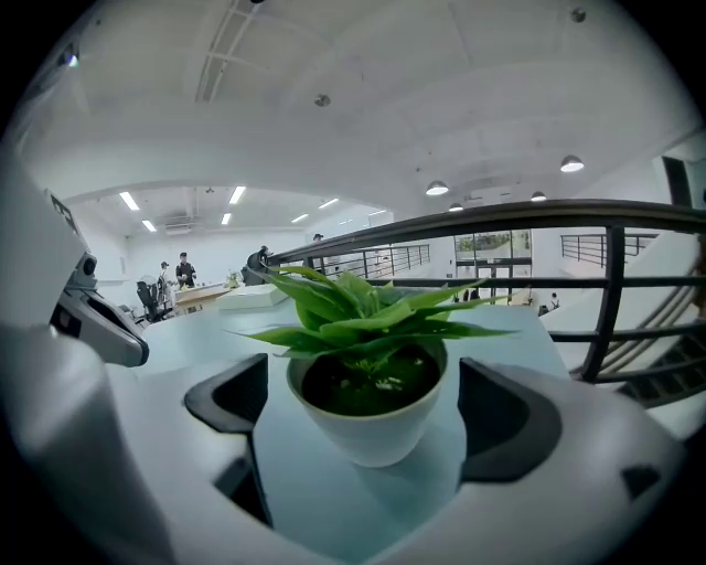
Depth to the spot at (x=342, y=181), please.
(A) 20.2 feet
(B) 10.5 feet
B
Depth to the spot at (x=487, y=258), please.
(A) 20.0 feet
(B) 3.0 feet
(C) 5.6 feet
(D) 10.6 feet
A
Depth to the spot at (x=339, y=171), please.
(A) 17.7 feet
(B) 31.1 feet
(C) 10.1 feet
C
Depth to the spot at (x=477, y=148), please.
(A) 4.9 feet
(B) 9.9 feet
B
